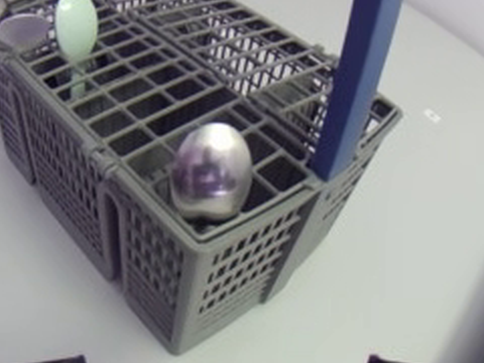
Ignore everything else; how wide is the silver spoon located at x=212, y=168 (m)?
0.028
